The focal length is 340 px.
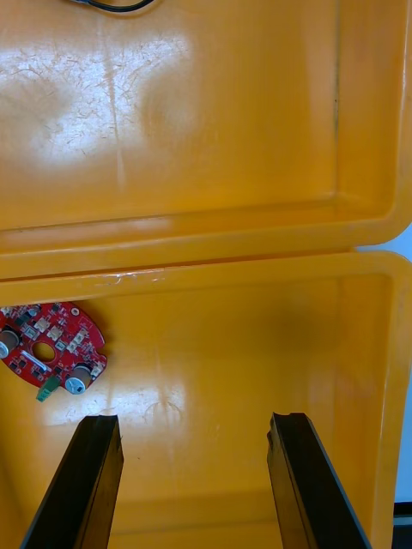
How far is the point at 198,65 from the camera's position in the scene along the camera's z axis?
220 mm

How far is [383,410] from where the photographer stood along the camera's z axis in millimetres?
220

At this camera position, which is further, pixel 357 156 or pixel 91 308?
pixel 91 308

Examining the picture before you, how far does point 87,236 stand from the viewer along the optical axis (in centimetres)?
21.1

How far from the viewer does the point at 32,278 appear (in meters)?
0.193

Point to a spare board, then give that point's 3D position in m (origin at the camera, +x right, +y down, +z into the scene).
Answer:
(50, 348), at (-0.117, 0.066, 0.267)

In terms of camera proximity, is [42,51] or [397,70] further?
[42,51]

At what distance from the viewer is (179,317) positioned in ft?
0.877

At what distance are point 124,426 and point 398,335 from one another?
0.231 m

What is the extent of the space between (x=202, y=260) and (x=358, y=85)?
14.5cm

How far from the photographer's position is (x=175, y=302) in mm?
264

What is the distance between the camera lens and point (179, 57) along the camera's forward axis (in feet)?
0.716

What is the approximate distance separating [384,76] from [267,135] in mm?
76

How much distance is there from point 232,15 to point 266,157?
0.091m

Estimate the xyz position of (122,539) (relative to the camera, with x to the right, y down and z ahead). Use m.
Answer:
(-0.074, 0.268, 0.326)

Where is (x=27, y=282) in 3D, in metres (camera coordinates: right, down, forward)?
(-0.097, 0.009, 0.191)

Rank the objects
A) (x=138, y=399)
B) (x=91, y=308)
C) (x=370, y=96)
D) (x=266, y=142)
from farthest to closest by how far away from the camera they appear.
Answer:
(x=138, y=399)
(x=91, y=308)
(x=266, y=142)
(x=370, y=96)

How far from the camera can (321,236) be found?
0.187m
